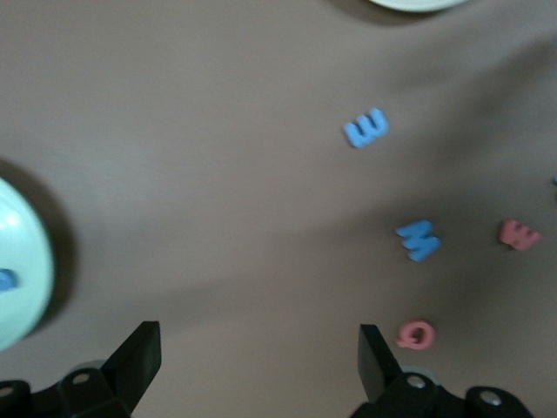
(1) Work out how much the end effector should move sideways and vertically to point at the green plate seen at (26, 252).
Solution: 24.2 centimetres to the left, 0.8 centimetres up
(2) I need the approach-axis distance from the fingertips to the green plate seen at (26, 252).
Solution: roughly 16.8 centimetres
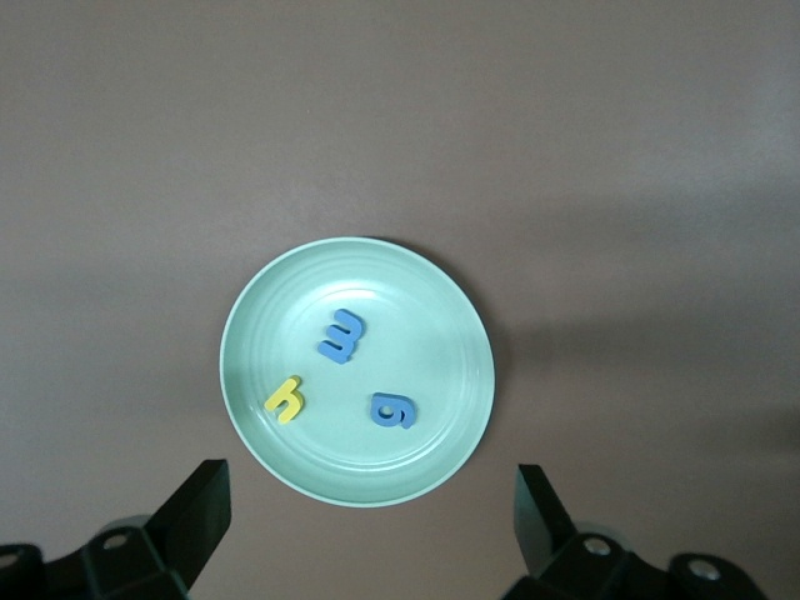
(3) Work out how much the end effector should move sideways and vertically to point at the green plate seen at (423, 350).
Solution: 2.4 centimetres to the right, 1.2 centimetres up
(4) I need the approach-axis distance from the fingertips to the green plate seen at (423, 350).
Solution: roughly 19.3 centimetres
